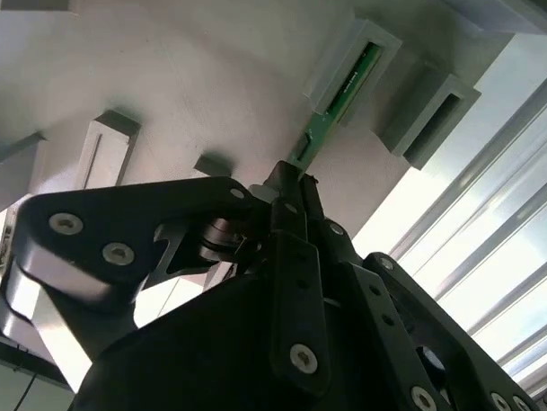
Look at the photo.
distance from camera to pixel x=360, y=162 - 167 millimeters
pixel x=4, y=362 z-depth - 1157 millimeters
Euclidean pixel x=424, y=181–pixel x=62, y=32 - 176 millimeters
